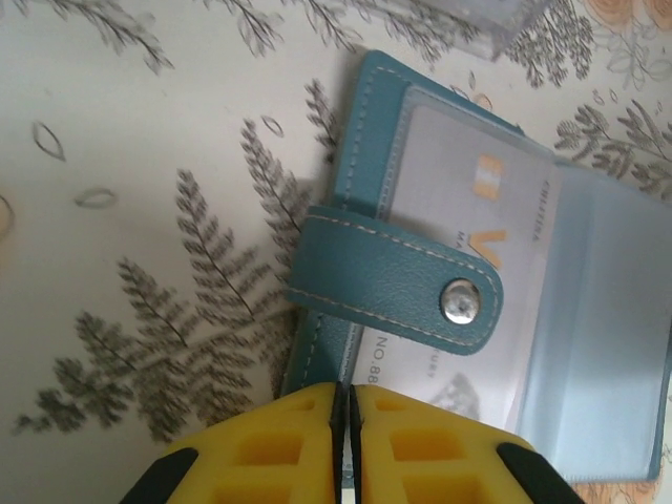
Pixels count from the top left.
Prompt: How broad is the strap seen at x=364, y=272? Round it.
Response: ~0.02 m

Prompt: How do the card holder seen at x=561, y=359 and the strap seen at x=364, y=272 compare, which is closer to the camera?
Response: The strap

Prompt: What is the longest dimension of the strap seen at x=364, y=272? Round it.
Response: ~0.05 m

